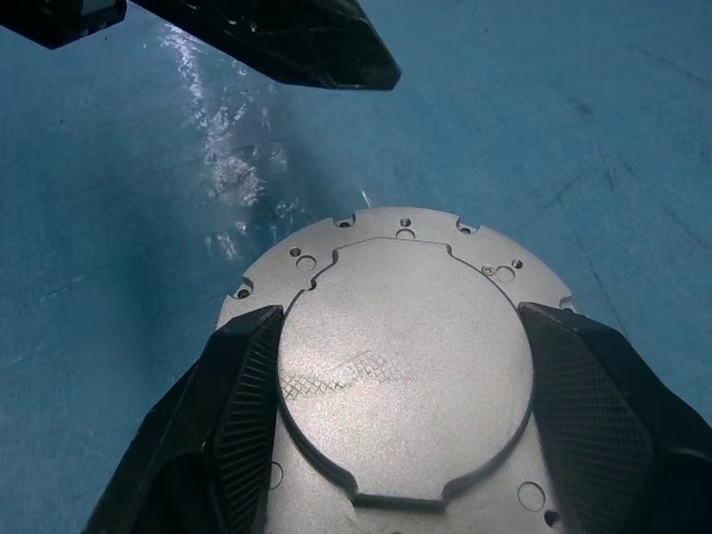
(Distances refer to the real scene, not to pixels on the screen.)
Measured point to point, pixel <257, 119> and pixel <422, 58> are 8.6cm apart.
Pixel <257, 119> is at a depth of 19.1cm.
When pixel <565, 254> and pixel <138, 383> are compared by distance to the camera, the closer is pixel <138, 383>.
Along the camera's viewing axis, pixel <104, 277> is 15.2cm out.
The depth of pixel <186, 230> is 16.2cm.
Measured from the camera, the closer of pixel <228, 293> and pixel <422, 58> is pixel <228, 293>.
